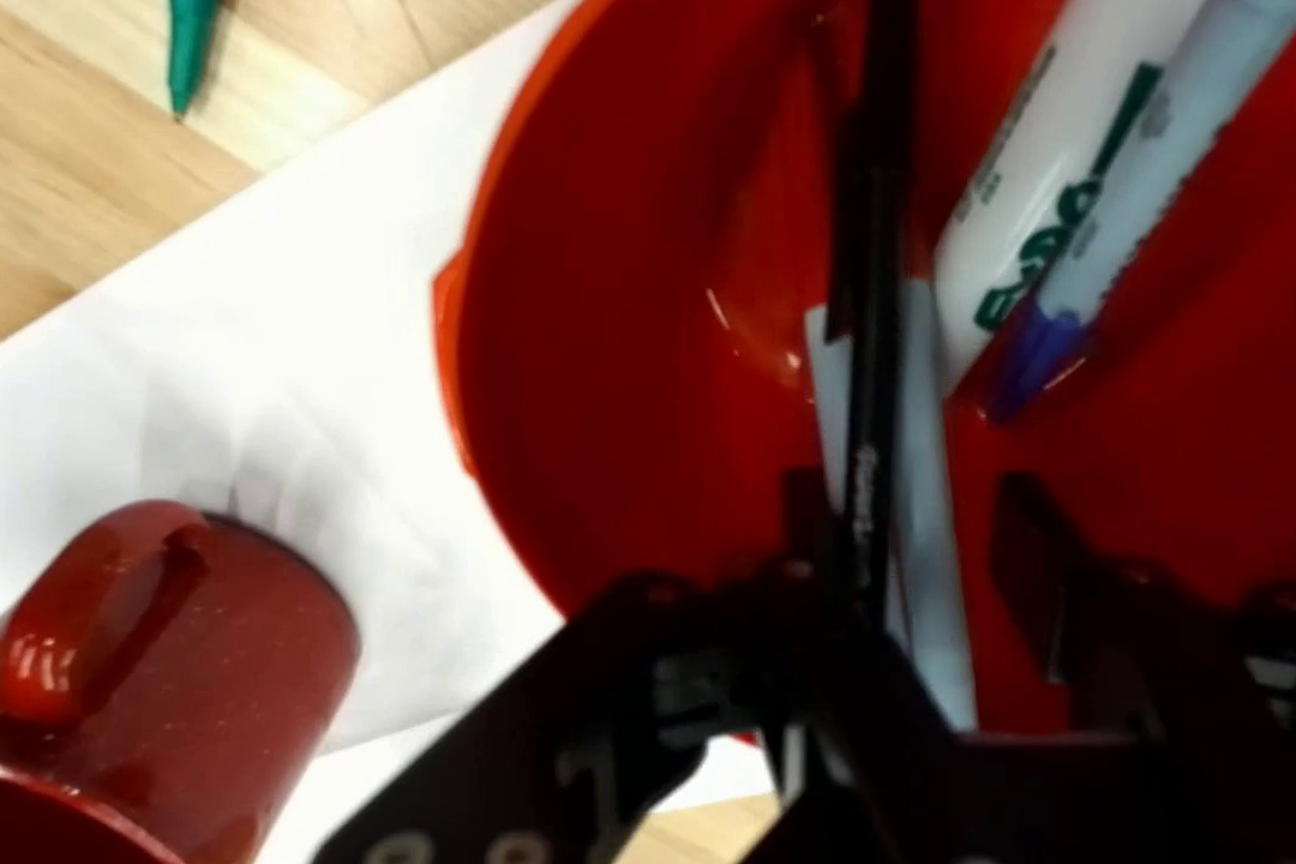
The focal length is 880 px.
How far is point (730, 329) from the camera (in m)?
0.184
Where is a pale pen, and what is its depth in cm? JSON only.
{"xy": [935, 551], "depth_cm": 13.8}
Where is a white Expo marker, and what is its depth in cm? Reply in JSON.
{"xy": [1008, 240], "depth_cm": 13.4}
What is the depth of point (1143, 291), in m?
0.172
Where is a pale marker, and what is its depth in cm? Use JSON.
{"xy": [1140, 181], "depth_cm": 11.7}
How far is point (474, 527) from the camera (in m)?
0.228
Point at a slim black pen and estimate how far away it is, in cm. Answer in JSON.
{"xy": [874, 360], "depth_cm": 13.8}
